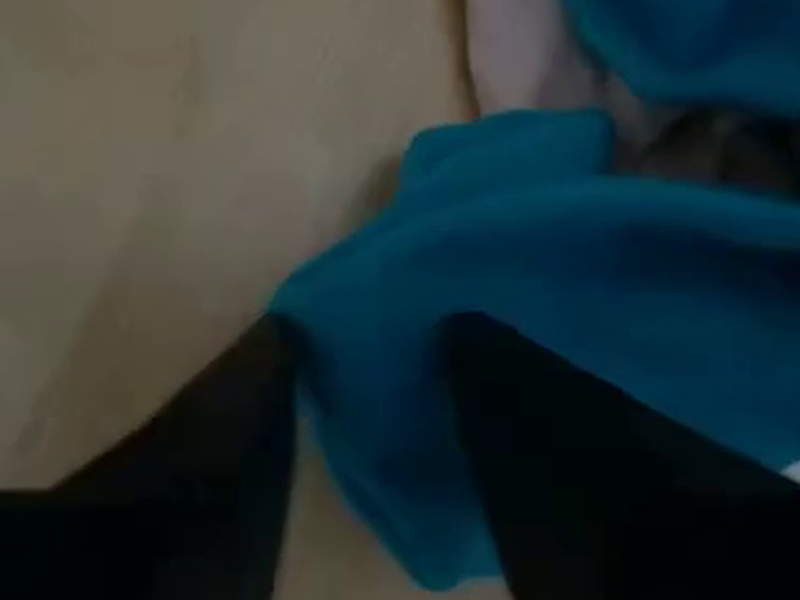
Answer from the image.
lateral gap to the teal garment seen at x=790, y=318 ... right: 58 mm
